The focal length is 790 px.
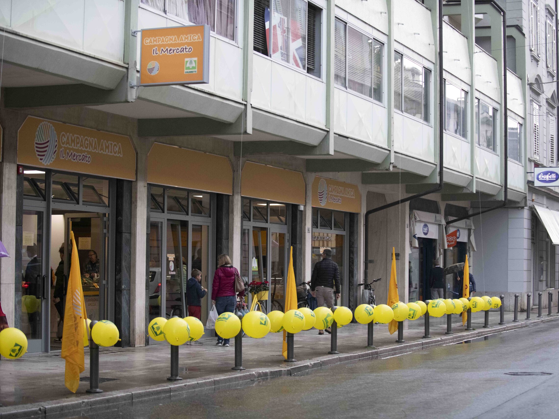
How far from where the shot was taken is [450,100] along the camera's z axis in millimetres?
24916

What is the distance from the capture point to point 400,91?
69.4 ft

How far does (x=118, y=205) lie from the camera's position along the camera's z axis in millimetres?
14317

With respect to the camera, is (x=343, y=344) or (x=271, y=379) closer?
(x=271, y=379)

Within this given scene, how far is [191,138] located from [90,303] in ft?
12.5

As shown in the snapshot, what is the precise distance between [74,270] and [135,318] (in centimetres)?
553

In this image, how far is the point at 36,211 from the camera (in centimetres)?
1284

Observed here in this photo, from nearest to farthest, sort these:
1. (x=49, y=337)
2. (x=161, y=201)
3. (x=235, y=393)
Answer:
(x=235, y=393) < (x=49, y=337) < (x=161, y=201)

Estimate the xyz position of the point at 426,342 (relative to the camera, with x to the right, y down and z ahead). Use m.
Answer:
(3.04, 2.74, 16.24)

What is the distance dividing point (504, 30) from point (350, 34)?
13.1 m

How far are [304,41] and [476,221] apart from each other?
17.8m

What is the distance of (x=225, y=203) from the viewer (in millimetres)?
16927

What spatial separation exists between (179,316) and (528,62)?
21.9m

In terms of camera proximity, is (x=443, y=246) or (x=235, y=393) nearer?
(x=235, y=393)

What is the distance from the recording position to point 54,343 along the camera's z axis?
13703 mm

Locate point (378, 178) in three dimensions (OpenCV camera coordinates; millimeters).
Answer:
(2849, -904, 22614)

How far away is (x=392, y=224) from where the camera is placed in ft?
81.5

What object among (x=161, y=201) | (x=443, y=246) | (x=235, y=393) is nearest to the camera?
(x=235, y=393)

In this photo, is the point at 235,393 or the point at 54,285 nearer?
the point at 235,393

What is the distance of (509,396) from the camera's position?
366 inches

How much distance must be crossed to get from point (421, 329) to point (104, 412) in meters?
12.6

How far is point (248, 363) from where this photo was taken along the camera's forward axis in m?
12.2

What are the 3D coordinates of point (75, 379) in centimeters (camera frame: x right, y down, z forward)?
(-234, 195, 903)
